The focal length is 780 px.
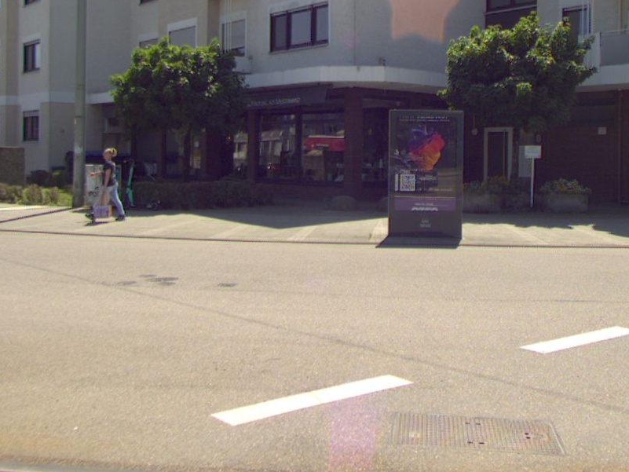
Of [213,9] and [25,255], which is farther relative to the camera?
[213,9]

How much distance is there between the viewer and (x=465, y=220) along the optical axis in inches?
675

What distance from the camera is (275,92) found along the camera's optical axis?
22.5 metres

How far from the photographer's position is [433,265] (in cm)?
1115

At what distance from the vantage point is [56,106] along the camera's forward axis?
30660 millimetres

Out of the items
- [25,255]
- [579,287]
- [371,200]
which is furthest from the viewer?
[371,200]

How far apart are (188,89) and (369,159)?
24.2 feet

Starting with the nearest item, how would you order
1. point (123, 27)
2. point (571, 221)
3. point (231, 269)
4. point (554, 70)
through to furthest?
1. point (231, 269)
2. point (571, 221)
3. point (554, 70)
4. point (123, 27)

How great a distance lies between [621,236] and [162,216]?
9.95m

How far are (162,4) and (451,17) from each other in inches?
448

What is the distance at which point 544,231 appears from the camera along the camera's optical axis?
15558 mm

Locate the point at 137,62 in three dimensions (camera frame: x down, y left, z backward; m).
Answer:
(-4.51, 4.77, -20.84)

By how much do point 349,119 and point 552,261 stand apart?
1154 cm

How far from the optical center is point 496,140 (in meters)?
25.8

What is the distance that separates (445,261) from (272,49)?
1530cm

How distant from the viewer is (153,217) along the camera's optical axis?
1773 cm

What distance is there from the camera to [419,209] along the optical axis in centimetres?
1475

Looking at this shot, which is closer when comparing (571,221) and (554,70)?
(571,221)

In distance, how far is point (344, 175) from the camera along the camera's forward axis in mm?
22696

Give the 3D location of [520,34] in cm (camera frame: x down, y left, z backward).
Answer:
(-484, -514, -1900)

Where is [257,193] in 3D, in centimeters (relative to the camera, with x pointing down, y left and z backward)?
(-111, 151, -2093)

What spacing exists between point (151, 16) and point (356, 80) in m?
13.4

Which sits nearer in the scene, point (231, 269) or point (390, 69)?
point (231, 269)
